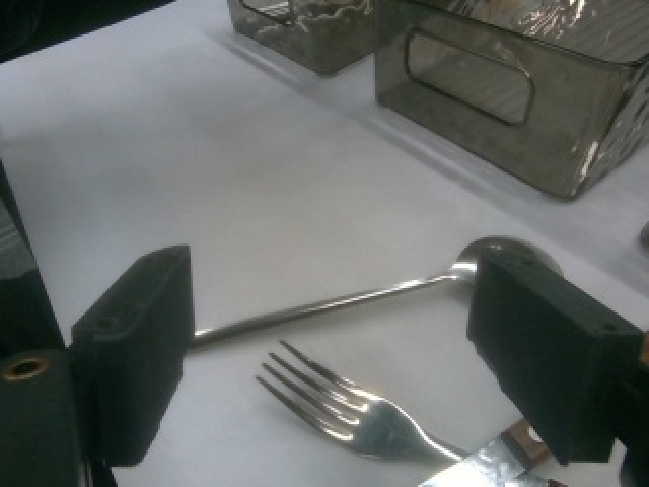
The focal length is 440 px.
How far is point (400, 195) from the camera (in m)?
0.251
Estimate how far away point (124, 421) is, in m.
0.068
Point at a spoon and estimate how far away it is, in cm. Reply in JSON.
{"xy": [461, 272], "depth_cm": 20.5}
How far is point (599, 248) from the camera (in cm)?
20.9
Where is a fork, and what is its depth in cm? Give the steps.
Location: (359, 419)
Endpoints: (262, 364), (437, 462)
Size in the image = sqrt((437 - 262)^2 + (462 - 364)^2) = 201 px
Physical size: about 7.8 cm
Distance from the camera = focal length * physical size / size in the image = 440 * 7.8 / 201 = 17.1 cm
